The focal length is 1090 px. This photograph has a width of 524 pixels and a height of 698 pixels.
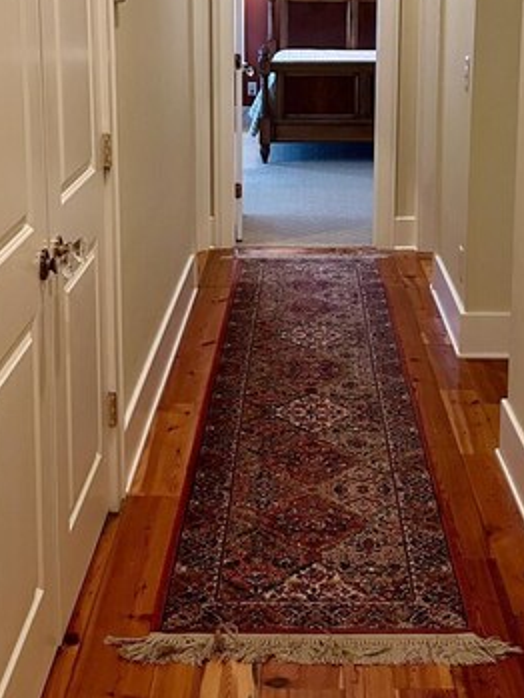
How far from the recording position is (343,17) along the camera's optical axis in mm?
9334

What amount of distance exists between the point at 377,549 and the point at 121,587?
0.64 metres

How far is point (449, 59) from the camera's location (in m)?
4.49

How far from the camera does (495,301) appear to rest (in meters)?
4.08

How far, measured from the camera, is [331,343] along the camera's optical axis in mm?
4296

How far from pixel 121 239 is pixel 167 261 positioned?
1.05 m

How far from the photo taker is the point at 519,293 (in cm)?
302

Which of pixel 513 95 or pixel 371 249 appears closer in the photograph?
pixel 513 95

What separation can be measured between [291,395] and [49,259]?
5.73 ft

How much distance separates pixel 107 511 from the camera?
2973 millimetres

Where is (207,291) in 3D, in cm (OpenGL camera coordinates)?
(-25, 27, -500)

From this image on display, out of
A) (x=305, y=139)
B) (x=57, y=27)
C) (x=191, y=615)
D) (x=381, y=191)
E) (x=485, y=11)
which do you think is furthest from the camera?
(x=305, y=139)

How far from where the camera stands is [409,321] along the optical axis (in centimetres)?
452

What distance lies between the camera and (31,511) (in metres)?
2.15

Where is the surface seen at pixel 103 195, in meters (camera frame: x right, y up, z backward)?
(-0.40, 0.39, -2.72)

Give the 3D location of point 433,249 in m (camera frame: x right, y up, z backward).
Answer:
(0.84, 0.50, -5.32)

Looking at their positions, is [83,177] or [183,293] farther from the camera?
[183,293]

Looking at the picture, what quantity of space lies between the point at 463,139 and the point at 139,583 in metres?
2.22

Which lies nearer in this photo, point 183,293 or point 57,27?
point 57,27

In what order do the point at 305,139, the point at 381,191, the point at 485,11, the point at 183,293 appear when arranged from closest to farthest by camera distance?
the point at 485,11
the point at 183,293
the point at 381,191
the point at 305,139

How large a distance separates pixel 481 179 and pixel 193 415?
4.44 ft

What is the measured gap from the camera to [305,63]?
785 centimetres

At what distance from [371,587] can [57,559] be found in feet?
2.49
